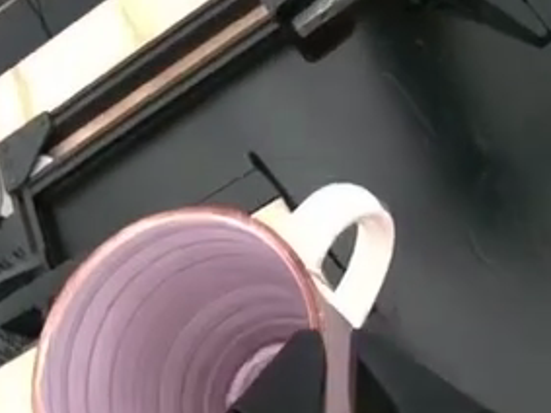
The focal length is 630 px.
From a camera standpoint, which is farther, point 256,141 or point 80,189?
point 80,189

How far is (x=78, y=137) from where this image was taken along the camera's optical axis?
0.576m

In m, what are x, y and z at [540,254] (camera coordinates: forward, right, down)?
(0.385, 0.163, 0.030)

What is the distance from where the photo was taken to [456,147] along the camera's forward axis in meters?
0.437

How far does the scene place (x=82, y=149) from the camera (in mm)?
568

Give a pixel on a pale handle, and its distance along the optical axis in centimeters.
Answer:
(363,248), 21.6 centimeters

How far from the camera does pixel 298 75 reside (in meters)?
0.519

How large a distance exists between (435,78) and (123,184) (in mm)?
269

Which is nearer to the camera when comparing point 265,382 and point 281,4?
point 265,382

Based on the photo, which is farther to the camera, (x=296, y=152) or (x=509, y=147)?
(x=296, y=152)

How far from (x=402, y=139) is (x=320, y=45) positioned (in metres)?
0.139

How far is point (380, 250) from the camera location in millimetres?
213

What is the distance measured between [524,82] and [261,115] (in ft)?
0.652

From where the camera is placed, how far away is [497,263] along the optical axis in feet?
1.289

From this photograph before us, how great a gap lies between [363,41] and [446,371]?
0.267m

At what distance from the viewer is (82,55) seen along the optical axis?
2.075 ft

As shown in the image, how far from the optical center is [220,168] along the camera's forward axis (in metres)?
0.510

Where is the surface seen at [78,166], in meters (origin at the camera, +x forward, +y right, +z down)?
(0.565, -0.175, -0.035)
